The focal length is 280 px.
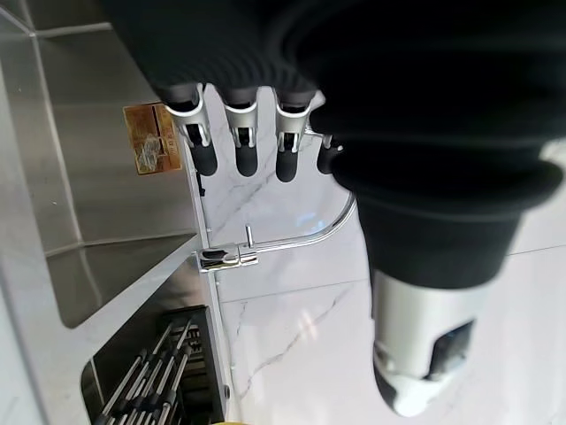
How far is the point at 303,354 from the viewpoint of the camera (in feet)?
2.197

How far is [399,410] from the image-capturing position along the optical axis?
0.239ft

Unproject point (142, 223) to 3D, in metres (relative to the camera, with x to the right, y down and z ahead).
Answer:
(-0.246, -0.010, 0.464)

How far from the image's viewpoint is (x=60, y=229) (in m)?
0.415

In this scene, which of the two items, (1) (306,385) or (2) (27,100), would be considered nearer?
(2) (27,100)

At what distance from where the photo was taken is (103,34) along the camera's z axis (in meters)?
0.428

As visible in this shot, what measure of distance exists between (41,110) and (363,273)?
26.45 inches

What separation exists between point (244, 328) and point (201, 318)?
0.701 feet

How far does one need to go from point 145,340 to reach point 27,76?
43.5 centimetres

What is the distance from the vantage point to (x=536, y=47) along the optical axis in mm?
37

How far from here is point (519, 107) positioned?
0.040 meters

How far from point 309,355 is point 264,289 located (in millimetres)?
204

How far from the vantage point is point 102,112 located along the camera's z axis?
0.441 m

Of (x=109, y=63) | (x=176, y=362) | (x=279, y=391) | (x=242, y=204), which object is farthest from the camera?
(x=279, y=391)

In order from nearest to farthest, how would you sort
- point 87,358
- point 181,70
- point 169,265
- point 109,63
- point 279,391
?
1. point 181,70
2. point 87,358
3. point 169,265
4. point 109,63
5. point 279,391

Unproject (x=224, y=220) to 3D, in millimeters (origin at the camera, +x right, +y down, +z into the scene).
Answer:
(-141, -19, 604)

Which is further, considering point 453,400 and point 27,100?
point 453,400

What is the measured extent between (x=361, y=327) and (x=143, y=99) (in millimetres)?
658

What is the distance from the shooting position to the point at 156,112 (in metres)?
0.456

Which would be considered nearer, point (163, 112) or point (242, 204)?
point (163, 112)

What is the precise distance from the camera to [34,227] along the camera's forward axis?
5.04 inches

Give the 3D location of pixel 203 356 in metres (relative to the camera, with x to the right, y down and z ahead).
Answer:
(-0.141, 0.212, 0.459)

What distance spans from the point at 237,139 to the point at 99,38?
45.4cm
